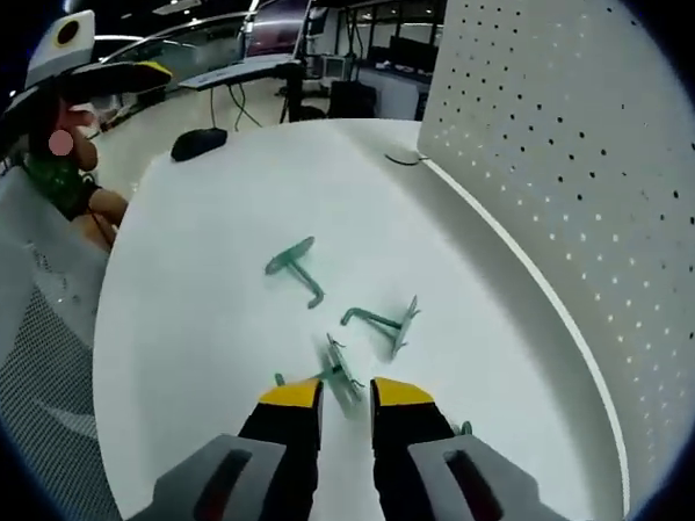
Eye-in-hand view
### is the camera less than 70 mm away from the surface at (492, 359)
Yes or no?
no

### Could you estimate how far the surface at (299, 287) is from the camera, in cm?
17.5 cm

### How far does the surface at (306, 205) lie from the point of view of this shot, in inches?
9.4 in

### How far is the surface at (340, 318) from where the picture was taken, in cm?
16.2 cm

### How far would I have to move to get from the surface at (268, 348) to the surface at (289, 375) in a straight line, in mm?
22 mm

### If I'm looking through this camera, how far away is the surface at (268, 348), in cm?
14.2 cm

